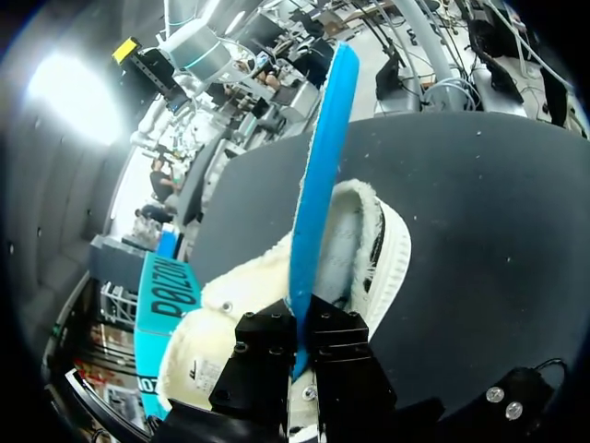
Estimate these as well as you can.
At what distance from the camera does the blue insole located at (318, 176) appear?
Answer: 2.7 in
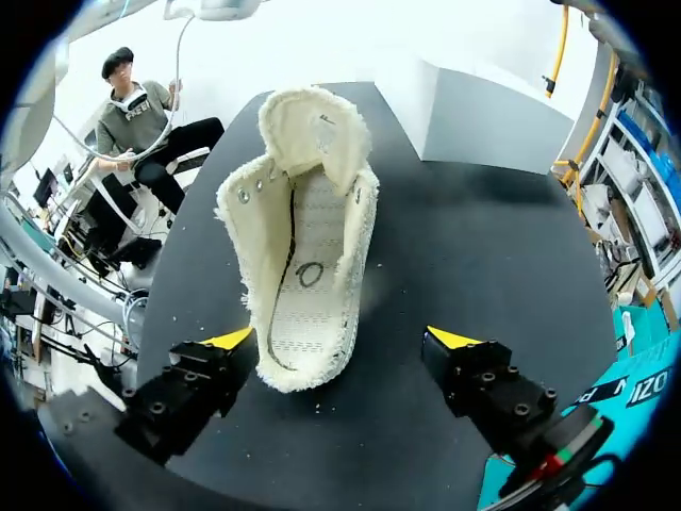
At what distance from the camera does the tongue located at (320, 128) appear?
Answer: 5.9 in
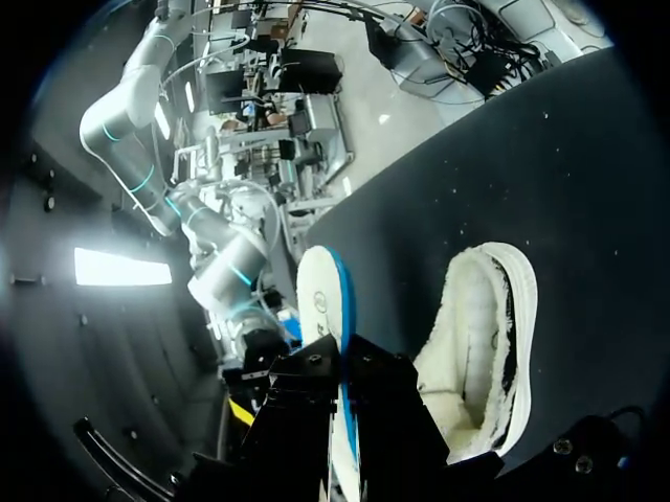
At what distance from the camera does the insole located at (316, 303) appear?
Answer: 5.1 in
